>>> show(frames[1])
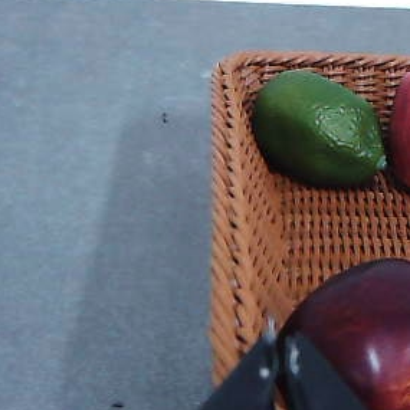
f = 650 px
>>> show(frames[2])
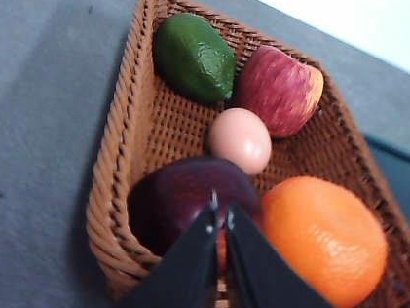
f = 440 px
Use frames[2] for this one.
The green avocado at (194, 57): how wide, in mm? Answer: 81 mm.
